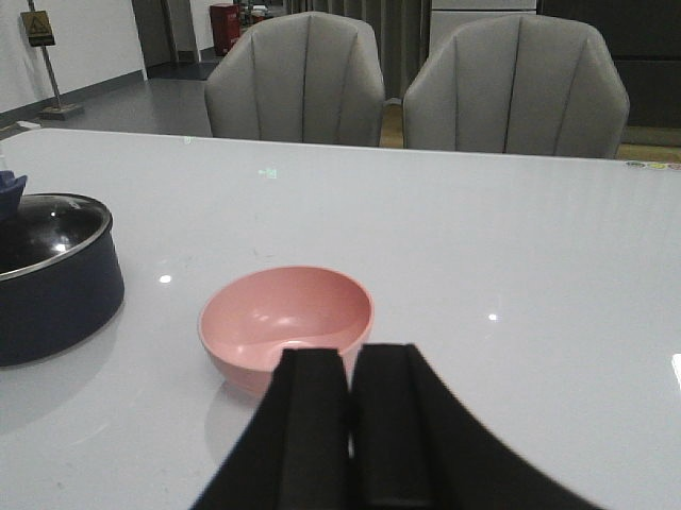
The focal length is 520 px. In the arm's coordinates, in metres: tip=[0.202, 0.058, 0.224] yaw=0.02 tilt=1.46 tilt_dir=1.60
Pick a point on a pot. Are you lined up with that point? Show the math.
Pot: pixel (60, 271)
Spot straight below the gripper: (350, 386)
Offset right in the picture ≈ -0.241 m
Offset up in the picture ≈ 0.282 m
Picture right, in the arm's axes = (cos(yaw), sin(yaw)) = (cos(0.02), sin(0.02)) = (1.000, 0.020)
Picture up, in the arm's axes = (-sin(yaw), cos(yaw)) = (-0.020, 1.000)
Move = offset right × picture right + offset up × picture up = -0.241 × (1.000, 0.020) + 0.282 × (-0.020, 1.000) = (-0.247, 0.277) m
New position = tip + move = (0.202, 0.058) + (-0.247, 0.277) = (-0.045, 0.335) m
Distance to move = √((-0.247)² + 0.277²) = 0.371 m
Lined up (within 0.02 m)? 0.371 ≥ 0.02, so no
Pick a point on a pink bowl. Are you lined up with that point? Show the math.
Pink bowl: pixel (296, 307)
Spot straight below the gripper: (350, 386)
Offset right in the picture ≈ -0.056 m
Offset up in the picture ≈ 0.294 m
Picture right, in the arm's axes = (cos(yaw), sin(yaw)) = (cos(0.02), sin(0.02)) = (1.000, 0.020)
Picture up, in the arm's axes = (-sin(yaw), cos(yaw)) = (-0.020, 1.000)
Move = offset right × picture right + offset up × picture up = -0.056 × (1.000, 0.020) + 0.294 × (-0.020, 1.000) = (-0.062, 0.293) m
New position = tip + move = (0.202, 0.058) + (-0.062, 0.293) = (0.140, 0.351) m
Distance to move = √((-0.062)² + 0.293²) = 0.299 m
Lined up (within 0.02 m)? 0.299 ≥ 0.02, so no
